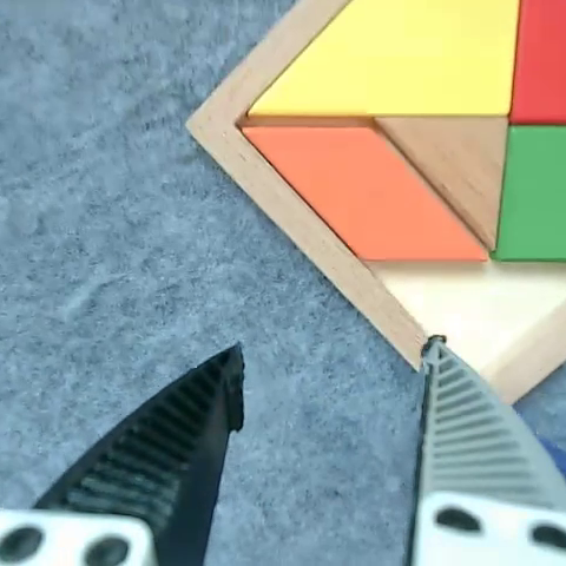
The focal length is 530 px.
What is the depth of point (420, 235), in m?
0.146
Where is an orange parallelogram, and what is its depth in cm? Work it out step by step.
Location: (367, 195)
Edges: (330, 225), (403, 157)
Apparent size = √((403 - 330)² + (225 - 157)²) = 100 px
Real size ≈ 2.7 cm
Depth = focal length × real size / apparent size = 530 × 2.7 / 100 = 14.3 cm
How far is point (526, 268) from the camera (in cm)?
15.2
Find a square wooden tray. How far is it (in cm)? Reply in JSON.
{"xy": [290, 206], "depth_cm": 15.2}
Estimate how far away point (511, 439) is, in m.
0.090
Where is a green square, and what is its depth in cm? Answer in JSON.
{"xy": [561, 195], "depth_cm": 14.1}
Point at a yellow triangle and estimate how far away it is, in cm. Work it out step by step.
Location: (414, 60)
Edges: (297, 58), (513, 58)
Apparent size = 513 - 297 = 216 px
Real size ≈ 5.5 cm
Depth = focal length × real size / apparent size = 530 × 5.5 / 216 = 13.5 cm
